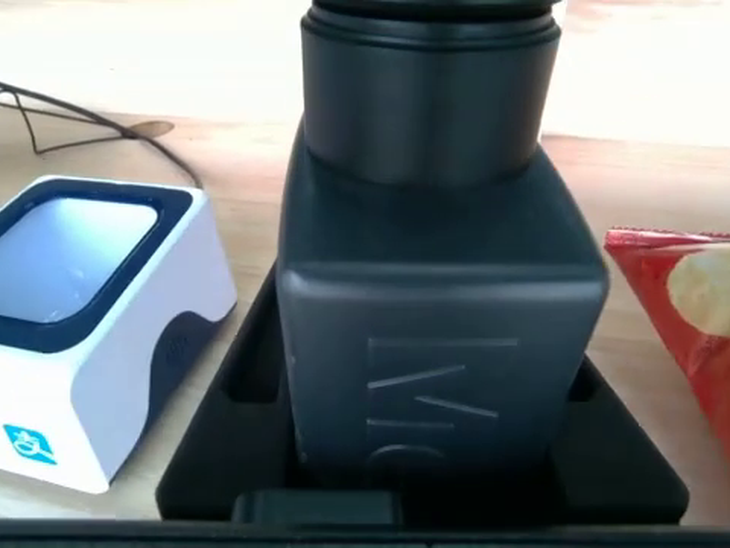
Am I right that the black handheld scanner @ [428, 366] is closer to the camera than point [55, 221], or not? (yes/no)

Yes

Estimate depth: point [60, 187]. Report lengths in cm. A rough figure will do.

22 cm

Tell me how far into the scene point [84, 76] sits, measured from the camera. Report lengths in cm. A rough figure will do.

48 cm

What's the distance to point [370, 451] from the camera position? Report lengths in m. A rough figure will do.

0.07 m

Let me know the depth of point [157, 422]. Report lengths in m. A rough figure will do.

0.20 m

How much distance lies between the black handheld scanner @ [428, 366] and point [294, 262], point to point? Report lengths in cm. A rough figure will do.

2 cm

